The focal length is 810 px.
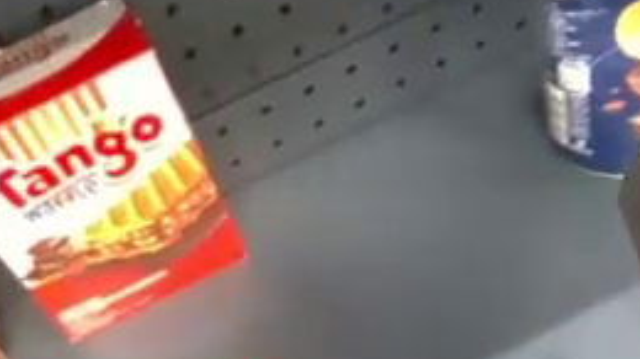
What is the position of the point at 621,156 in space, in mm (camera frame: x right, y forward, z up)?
(137, 386, 10)

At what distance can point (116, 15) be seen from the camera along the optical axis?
1.051 feet

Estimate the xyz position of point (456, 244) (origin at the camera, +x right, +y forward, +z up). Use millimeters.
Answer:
(63, 387, -31)

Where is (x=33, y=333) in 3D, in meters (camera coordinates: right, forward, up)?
(-0.146, 0.395, -0.078)

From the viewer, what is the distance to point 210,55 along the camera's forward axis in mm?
383

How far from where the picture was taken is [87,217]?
13.41 inches

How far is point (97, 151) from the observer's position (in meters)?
0.322

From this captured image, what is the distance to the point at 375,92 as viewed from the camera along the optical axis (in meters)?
0.438

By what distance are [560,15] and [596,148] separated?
7.4 centimetres

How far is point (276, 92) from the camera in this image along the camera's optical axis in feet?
1.349

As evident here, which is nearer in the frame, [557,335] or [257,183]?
[557,335]

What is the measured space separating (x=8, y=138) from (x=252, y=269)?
0.143m

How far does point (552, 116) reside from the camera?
0.395 metres

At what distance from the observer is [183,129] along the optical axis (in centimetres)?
33.7

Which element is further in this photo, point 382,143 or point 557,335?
point 382,143

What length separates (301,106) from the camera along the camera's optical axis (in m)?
0.424

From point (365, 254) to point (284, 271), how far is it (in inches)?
1.58

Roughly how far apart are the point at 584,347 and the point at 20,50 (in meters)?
0.261

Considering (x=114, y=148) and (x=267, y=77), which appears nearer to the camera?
(x=114, y=148)

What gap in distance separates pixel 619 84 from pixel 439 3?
4.16 inches

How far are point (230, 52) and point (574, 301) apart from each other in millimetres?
192
